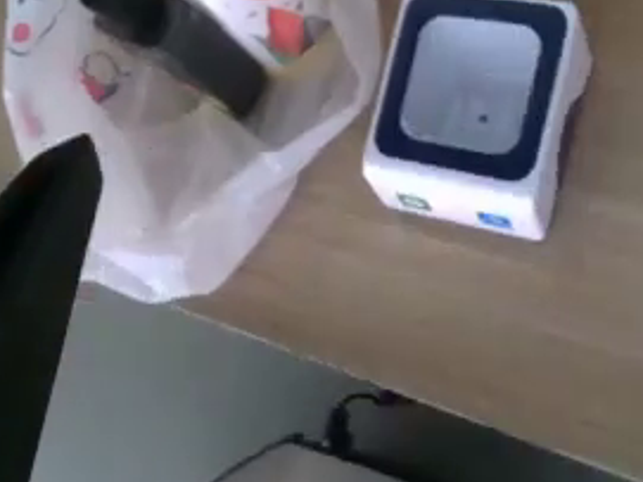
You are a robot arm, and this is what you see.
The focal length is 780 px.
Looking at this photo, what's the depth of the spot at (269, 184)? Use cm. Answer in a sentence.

The spot at (269, 184) appears at a camera distance of 42.4 centimetres.

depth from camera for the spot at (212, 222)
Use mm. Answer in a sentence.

The spot at (212, 222) lies at roughly 419 millimetres from the camera.

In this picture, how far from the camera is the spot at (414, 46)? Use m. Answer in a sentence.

The z-distance from the camera to the spot at (414, 46) is 0.399 metres.

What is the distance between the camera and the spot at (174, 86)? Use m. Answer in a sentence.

The range from the camera to the spot at (174, 86) is 0.526 metres.

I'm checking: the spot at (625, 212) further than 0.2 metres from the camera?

yes

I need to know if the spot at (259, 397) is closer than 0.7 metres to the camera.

no

